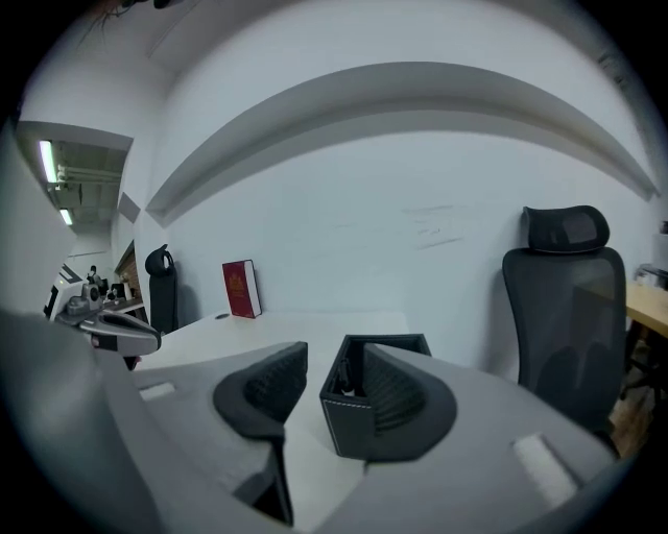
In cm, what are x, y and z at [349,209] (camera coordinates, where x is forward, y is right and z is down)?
(47.1, 4.4, -17.5)

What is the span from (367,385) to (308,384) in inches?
7.52

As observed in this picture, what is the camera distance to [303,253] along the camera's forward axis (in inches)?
20.86

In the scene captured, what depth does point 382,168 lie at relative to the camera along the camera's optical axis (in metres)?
0.428

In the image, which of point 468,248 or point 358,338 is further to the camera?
point 468,248

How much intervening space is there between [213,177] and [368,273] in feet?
2.813

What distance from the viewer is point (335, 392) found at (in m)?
0.107

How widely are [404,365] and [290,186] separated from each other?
0.583 metres

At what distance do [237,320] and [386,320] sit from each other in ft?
1.772

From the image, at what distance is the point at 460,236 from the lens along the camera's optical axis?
1.297 ft

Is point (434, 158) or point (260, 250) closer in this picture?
point (434, 158)

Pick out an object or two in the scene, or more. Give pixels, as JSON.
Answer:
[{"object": "black pen holder", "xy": [351, 416]}]

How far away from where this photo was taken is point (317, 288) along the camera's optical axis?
0.532 meters

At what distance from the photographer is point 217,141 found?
0.442m

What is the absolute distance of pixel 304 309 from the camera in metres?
0.558

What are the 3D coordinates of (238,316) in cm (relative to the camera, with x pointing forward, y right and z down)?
(57.7, -40.0, 21.3)

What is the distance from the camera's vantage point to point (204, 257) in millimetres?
684
